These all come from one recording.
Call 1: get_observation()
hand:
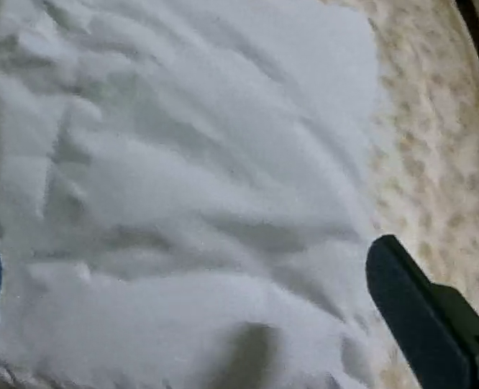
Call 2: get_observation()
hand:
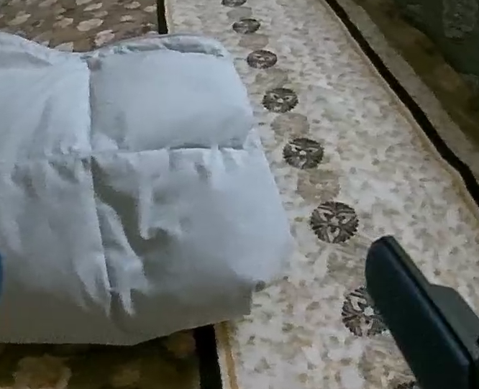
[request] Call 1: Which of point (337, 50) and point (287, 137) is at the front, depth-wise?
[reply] point (287, 137)
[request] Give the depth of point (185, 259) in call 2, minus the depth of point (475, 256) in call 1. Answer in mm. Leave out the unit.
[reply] 67
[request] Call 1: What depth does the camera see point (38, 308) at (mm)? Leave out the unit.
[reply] 131
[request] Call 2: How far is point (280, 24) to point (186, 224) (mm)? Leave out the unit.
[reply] 496
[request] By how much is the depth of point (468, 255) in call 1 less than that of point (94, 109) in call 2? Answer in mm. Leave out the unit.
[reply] 97
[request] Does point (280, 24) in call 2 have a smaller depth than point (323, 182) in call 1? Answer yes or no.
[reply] no
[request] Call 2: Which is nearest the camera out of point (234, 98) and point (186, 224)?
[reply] point (186, 224)
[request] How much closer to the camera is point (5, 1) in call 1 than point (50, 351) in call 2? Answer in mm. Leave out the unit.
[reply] 163
